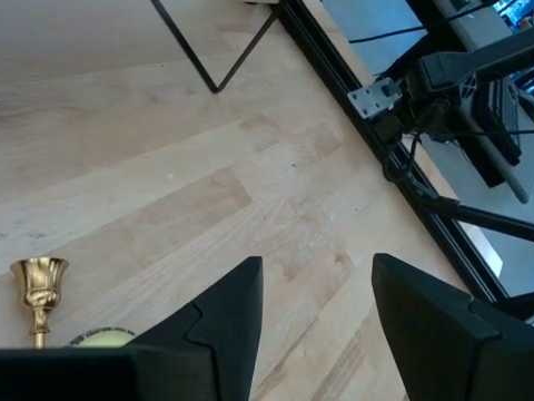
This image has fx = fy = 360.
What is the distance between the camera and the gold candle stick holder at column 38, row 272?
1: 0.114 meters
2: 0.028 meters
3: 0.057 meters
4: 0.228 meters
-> 4
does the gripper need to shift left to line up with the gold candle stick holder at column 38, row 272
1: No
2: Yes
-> 2
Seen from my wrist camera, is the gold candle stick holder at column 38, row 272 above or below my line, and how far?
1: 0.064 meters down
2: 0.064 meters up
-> 1
